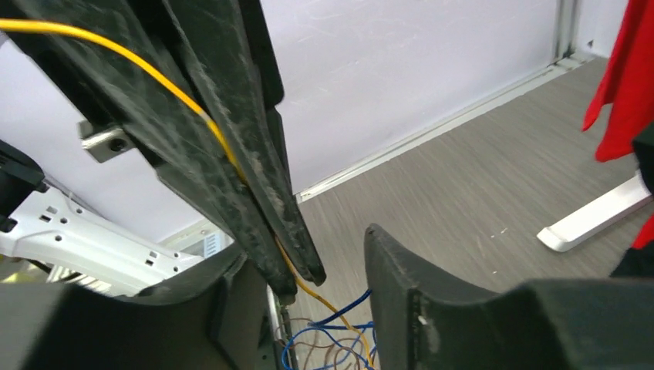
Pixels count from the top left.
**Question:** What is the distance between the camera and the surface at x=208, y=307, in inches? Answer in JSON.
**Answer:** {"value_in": 2.6}

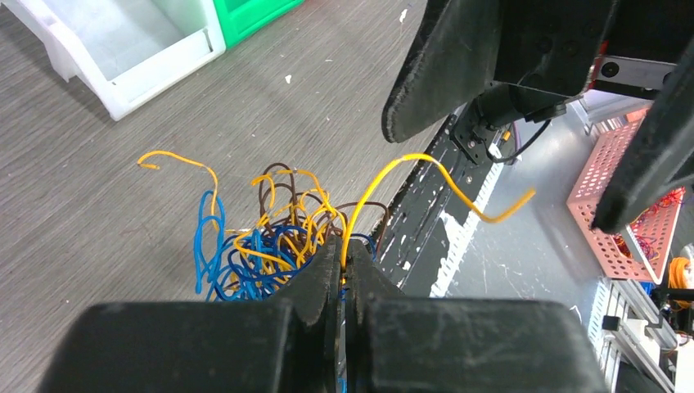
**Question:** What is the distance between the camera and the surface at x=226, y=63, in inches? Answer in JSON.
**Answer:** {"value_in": 14.3}

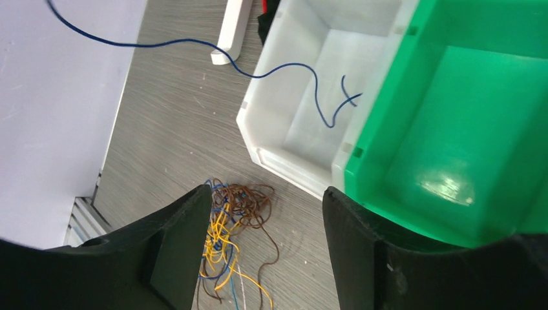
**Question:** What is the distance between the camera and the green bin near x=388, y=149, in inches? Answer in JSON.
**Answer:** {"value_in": 9.0}

